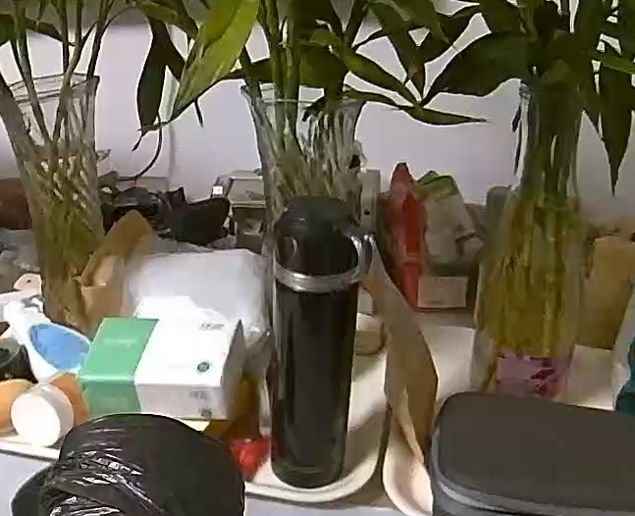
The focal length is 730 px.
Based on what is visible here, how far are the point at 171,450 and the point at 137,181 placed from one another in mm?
1159

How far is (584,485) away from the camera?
499 millimetres

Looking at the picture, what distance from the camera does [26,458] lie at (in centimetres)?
60.7

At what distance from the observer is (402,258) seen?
99.3 cm

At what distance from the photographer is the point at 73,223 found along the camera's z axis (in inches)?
28.83

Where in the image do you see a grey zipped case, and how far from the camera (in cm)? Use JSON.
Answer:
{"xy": [553, 487], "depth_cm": 49.8}

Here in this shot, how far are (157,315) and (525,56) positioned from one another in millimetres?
414

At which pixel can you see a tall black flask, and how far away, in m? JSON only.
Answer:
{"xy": [313, 348], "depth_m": 0.547}

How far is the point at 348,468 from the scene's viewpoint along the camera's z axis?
61.0 cm

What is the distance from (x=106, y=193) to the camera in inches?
40.81

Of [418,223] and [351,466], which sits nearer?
[351,466]

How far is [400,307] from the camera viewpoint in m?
0.63

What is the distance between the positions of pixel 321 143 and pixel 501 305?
8.88 inches

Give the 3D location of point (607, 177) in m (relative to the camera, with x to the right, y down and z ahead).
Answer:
(0.440, -0.141, 1.057)

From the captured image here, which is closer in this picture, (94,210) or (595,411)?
(595,411)

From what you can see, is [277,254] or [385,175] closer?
[277,254]

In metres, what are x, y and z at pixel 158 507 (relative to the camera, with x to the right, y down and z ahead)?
(-0.029, 0.046, 0.129)

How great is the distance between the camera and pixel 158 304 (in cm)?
70.5

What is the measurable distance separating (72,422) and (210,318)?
0.527 ft

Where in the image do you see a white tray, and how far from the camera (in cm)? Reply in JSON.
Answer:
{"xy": [355, 477], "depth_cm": 59.7}
